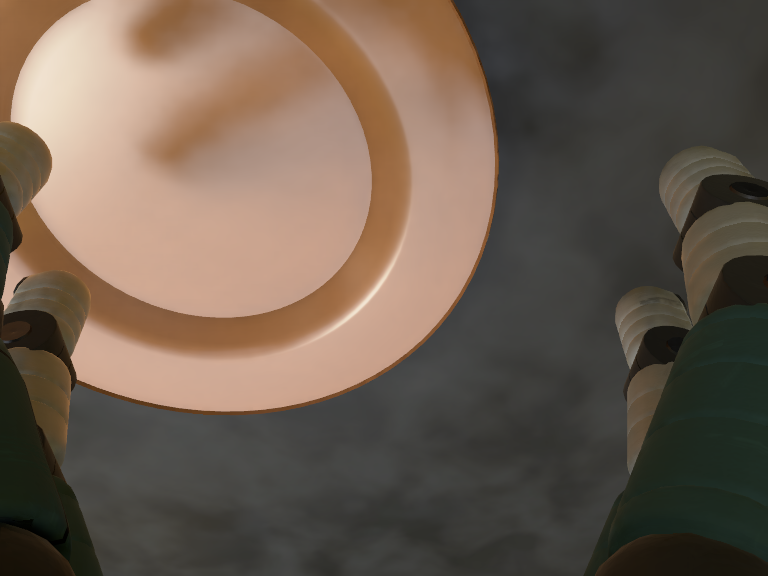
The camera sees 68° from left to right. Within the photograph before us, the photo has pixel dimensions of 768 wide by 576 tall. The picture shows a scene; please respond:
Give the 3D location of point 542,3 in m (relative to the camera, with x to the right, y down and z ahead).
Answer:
(0.043, -0.077, 0.154)

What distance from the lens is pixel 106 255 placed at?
19.1 cm

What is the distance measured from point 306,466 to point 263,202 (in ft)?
0.454

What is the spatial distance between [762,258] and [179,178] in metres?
0.153

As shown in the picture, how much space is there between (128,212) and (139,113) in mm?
34

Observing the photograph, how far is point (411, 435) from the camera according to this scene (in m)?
0.254

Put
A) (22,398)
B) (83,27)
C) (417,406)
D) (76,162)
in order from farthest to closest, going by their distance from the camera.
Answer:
(417,406)
(76,162)
(83,27)
(22,398)

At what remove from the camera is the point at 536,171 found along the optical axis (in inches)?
7.17

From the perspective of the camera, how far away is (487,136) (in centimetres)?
15.7

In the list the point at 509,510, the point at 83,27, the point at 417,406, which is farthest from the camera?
the point at 509,510

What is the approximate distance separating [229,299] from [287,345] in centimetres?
2.6

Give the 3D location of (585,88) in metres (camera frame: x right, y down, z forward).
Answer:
(0.059, -0.059, 0.167)

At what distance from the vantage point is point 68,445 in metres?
0.252

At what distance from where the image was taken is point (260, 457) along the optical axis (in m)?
0.260

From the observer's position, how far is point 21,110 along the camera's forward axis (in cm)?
16.2

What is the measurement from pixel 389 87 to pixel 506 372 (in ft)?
0.425

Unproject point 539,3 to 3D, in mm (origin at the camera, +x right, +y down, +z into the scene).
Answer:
(42, -77, 154)

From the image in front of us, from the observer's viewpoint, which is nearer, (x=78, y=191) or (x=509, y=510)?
(x=78, y=191)

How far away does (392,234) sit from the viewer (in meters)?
0.179

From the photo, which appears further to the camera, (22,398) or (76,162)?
(76,162)

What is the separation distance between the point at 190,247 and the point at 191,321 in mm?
30

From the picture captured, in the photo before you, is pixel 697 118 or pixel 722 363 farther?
pixel 697 118

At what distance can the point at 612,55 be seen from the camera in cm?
16.2
